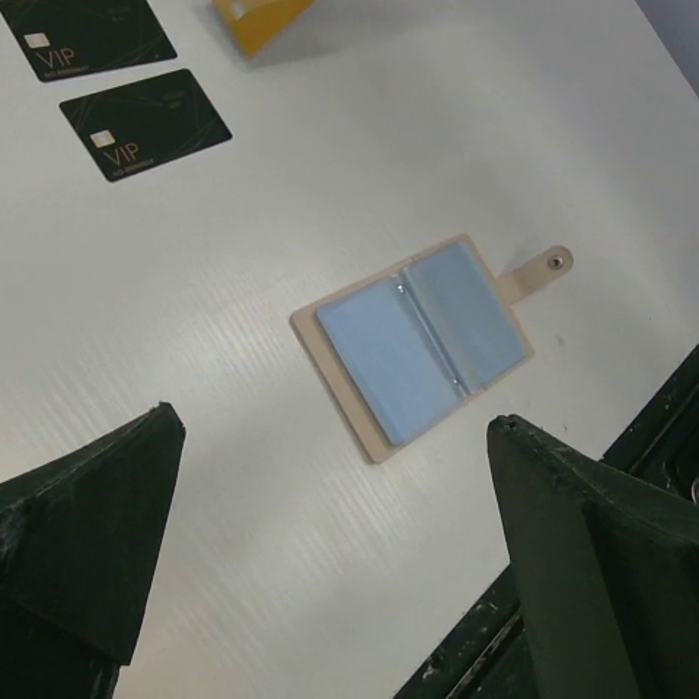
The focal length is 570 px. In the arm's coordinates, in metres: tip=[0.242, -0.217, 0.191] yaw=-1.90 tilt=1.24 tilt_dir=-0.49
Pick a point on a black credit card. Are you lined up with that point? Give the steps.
Black credit card: at (69, 37)
Where the gripper would land if lowered straight down: (203, 491)
Offset right in the picture ≈ -0.104 m
Offset up in the picture ≈ 0.254 m
Picture right, in the arm's axes = (cos(yaw), sin(yaw)) = (cos(-1.90), sin(-1.90)) = (-0.323, -0.946)
Picture up, in the arm's axes = (-sin(yaw), cos(yaw)) = (0.946, -0.323)
Move = offset right × picture right + offset up × picture up = -0.104 × (-0.323, -0.946) + 0.254 × (0.946, -0.323) = (0.274, 0.016) m
New position = tip + move = (0.242, -0.217) + (0.274, 0.016) = (0.516, -0.201) m
Length of the move = √(0.274² + 0.016²) = 0.274 m
Lined up (within 0.02 m)? 0.274 ≥ 0.02, so no
